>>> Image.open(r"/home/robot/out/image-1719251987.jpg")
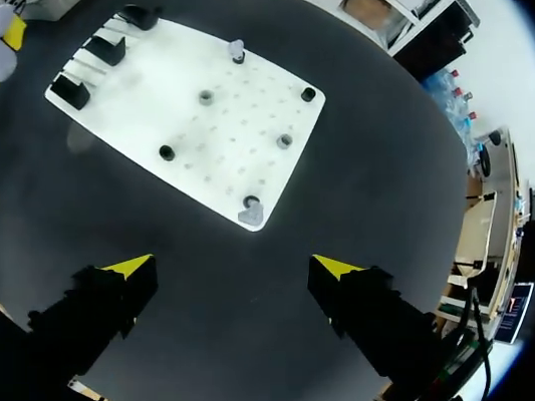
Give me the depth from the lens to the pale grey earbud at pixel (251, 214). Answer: roughly 14.7 centimetres
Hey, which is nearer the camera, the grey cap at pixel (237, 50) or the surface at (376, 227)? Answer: the grey cap at pixel (237, 50)
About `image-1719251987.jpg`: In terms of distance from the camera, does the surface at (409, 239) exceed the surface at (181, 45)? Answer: yes
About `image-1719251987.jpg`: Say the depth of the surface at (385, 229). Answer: roughly 21.8 centimetres
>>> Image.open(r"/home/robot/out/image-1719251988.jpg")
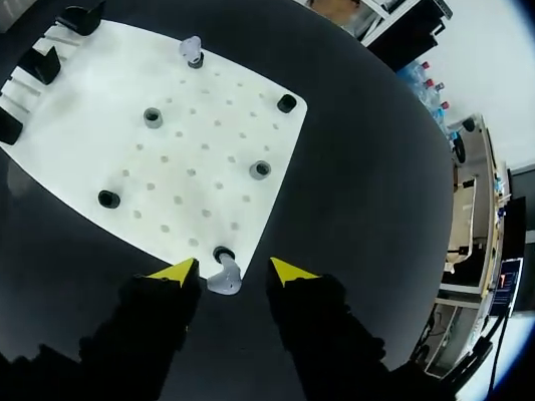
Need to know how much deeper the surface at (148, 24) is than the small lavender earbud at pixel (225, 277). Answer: roughly 2.2 centimetres
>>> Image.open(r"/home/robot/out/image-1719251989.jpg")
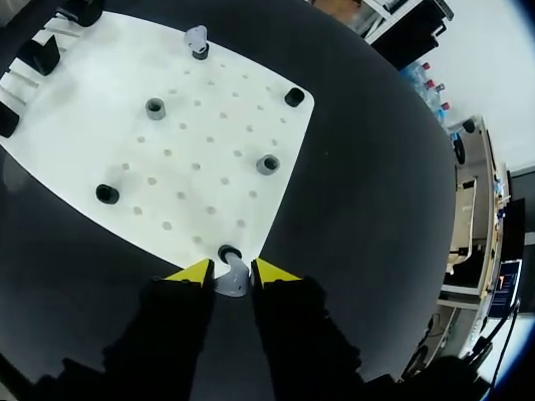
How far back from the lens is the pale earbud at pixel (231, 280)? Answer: roughly 9.6 centimetres
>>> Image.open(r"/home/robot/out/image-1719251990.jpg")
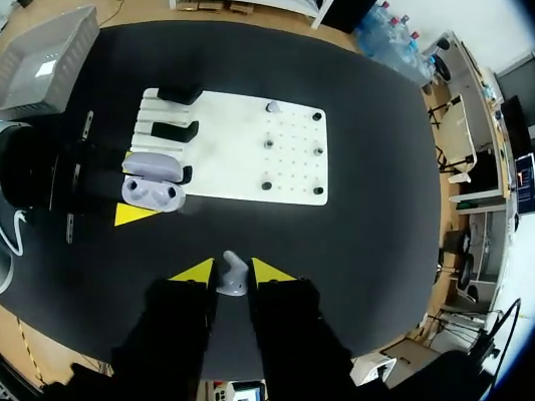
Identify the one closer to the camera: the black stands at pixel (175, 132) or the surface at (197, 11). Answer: the black stands at pixel (175, 132)
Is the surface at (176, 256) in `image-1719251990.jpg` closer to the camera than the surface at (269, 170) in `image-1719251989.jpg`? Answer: no
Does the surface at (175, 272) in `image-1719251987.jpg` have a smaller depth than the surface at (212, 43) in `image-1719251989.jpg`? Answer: no
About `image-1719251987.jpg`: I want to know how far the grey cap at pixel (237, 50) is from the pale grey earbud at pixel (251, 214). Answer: roughly 14.0 centimetres
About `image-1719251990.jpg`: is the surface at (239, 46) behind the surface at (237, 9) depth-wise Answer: no
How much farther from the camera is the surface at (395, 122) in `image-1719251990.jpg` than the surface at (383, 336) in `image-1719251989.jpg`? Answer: 19.1 centimetres
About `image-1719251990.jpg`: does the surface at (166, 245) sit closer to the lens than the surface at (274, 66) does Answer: yes
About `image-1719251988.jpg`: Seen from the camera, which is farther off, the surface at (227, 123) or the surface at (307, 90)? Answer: the surface at (307, 90)
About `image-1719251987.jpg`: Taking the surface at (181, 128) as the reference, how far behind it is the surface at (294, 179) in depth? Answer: roughly 2.7 centimetres
